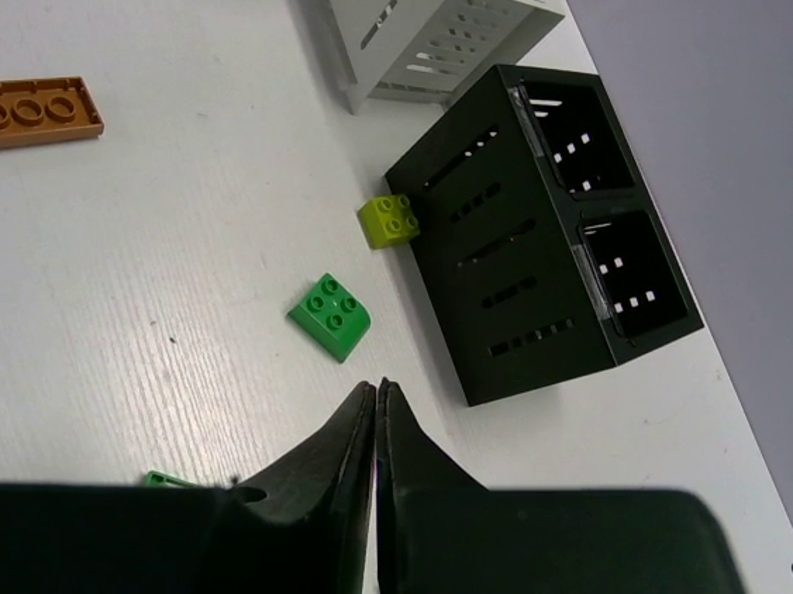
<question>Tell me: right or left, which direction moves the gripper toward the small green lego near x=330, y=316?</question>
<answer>left</answer>
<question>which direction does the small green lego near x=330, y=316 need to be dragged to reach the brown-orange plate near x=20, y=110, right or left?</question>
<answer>left</answer>
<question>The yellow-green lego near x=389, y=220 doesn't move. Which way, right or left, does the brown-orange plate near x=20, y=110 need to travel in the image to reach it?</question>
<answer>right</answer>
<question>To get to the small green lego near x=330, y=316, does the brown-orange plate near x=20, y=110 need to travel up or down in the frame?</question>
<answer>down</answer>
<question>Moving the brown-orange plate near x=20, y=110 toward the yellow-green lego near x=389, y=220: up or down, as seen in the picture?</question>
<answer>down</answer>
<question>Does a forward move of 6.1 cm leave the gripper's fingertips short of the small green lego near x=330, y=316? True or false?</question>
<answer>True.</answer>
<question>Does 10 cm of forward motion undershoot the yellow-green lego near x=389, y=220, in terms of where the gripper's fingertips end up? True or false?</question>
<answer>True.</answer>
